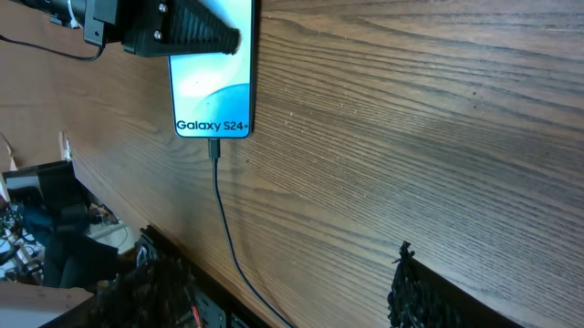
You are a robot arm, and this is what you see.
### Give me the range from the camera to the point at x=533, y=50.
Roughly 160 millimetres from the viewpoint.

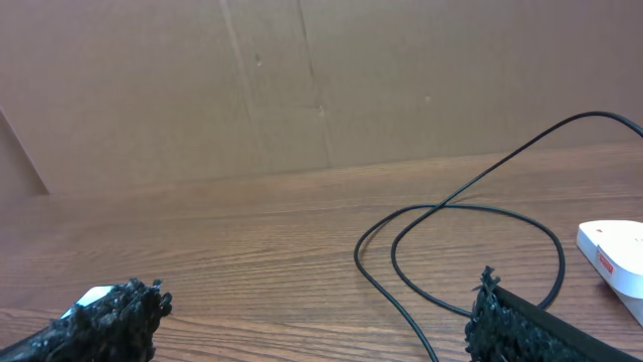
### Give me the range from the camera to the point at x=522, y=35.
Roughly 492 millimetres from the viewpoint.

